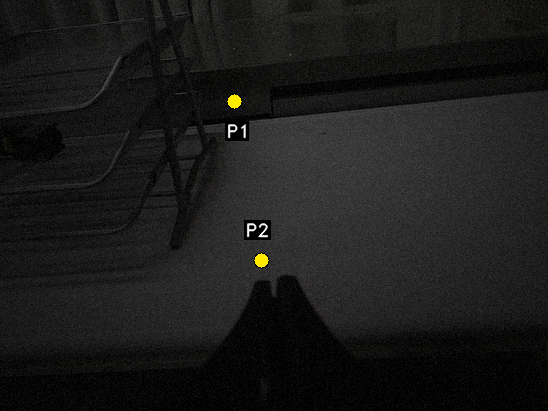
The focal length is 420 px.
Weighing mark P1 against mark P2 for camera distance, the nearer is mark P2.
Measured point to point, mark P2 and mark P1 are 392 mm apart.
